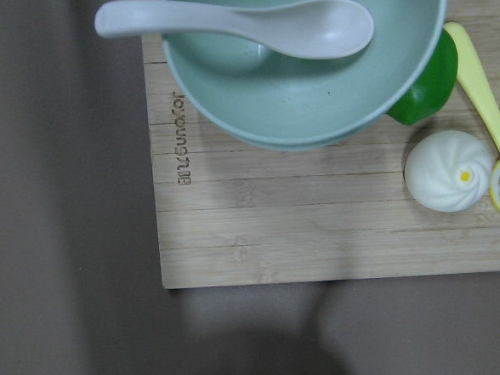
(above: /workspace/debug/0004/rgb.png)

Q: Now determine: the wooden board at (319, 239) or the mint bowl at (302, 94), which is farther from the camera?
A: The wooden board.
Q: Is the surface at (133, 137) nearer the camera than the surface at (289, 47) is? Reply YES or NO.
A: NO.
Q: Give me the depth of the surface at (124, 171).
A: About 31.3 cm.
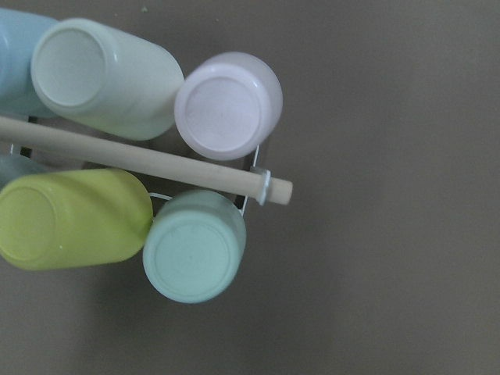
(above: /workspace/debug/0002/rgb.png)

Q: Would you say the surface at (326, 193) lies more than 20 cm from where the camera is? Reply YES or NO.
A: YES.
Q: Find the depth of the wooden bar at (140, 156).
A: About 21.1 cm.
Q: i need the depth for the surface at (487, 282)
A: About 40.3 cm.
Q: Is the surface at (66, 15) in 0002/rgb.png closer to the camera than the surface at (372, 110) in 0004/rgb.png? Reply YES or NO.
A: NO.
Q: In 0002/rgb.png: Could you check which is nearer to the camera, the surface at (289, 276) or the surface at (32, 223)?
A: The surface at (32, 223).
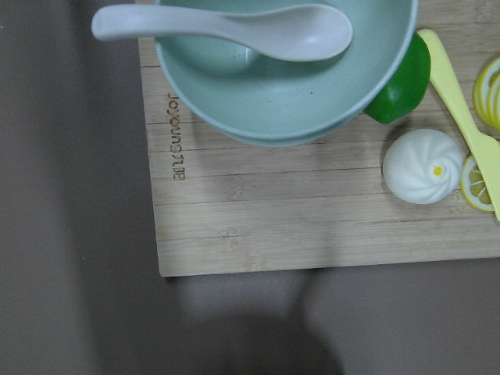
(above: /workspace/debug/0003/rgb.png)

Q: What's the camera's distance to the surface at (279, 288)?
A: About 32.5 cm.
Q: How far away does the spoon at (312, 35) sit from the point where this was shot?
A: About 22.5 cm.
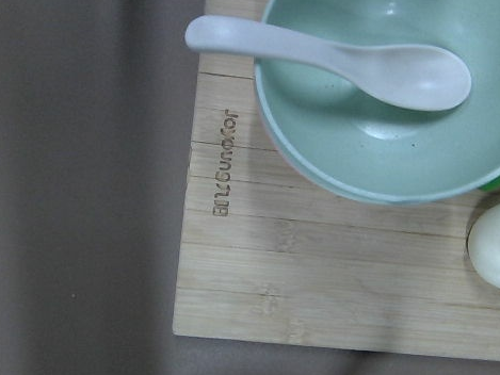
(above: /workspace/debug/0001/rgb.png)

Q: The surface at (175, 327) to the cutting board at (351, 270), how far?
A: About 12.5 cm.
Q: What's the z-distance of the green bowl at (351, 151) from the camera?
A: About 26.1 cm.
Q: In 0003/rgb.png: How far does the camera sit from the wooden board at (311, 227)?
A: About 31.0 cm.
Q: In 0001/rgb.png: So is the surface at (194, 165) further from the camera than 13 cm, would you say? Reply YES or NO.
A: YES.
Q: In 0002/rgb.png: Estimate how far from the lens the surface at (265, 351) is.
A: About 39.0 cm.
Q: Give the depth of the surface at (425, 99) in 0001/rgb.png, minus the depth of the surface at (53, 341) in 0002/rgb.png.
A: -11.6 cm.
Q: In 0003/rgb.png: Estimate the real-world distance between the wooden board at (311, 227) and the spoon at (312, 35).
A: About 15.6 cm.
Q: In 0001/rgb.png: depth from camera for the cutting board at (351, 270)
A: About 33.4 cm.
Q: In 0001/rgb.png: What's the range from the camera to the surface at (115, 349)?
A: About 34.4 cm.
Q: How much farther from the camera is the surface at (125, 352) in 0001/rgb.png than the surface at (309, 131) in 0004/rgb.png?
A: 13.9 cm.
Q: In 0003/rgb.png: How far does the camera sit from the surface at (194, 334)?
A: About 33.0 cm.
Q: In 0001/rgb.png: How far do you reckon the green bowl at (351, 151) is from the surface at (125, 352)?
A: About 21.0 cm.
